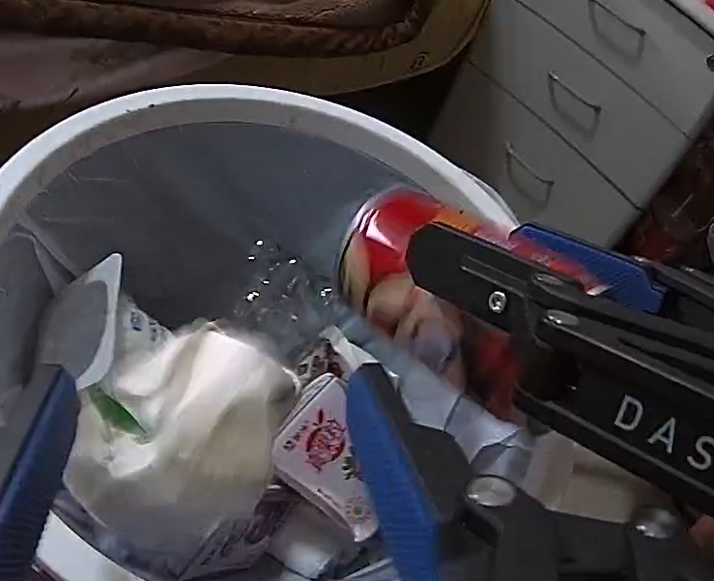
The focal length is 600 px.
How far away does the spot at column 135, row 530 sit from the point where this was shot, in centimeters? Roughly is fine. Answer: 19 cm
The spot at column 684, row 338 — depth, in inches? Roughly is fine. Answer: 4 in
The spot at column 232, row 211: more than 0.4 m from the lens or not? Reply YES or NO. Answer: NO
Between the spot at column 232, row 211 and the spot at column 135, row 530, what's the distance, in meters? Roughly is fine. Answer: 0.16 m
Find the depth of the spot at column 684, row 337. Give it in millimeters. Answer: 110 mm
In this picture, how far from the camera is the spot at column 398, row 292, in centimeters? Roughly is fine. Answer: 18 cm
